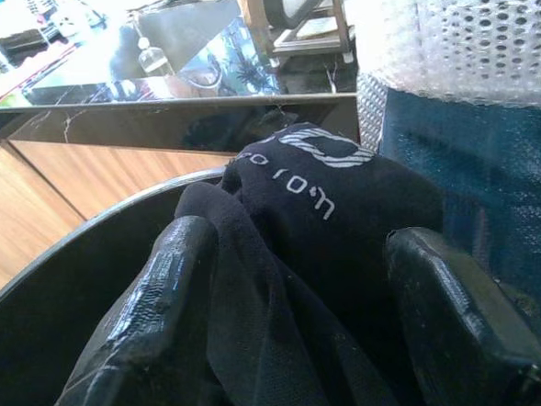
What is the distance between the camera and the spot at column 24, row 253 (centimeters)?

121.3cm.

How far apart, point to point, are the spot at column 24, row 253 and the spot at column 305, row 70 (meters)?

1.170m.

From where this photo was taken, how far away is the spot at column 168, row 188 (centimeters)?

21.6cm.

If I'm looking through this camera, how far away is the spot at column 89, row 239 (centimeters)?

21.9cm.

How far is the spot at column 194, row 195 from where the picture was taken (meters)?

0.146m.

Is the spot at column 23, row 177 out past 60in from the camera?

No.

